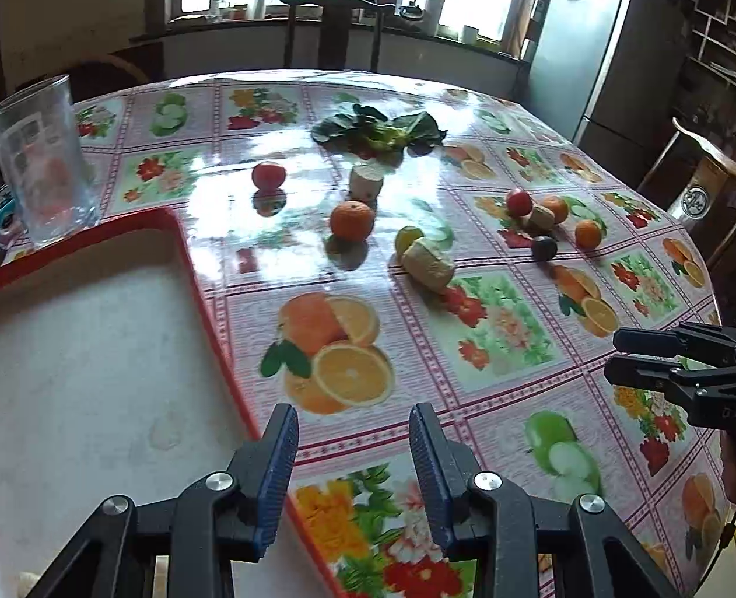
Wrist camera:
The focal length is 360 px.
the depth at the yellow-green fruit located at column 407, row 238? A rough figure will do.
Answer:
279 mm
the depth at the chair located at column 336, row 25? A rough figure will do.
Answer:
1166 mm
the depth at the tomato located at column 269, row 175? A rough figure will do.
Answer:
315 mm
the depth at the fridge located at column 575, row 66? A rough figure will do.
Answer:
1196 mm
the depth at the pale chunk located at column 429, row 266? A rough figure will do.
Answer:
258 mm
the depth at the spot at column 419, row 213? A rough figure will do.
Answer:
344 mm
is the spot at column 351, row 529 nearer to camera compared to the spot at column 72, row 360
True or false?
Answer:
True
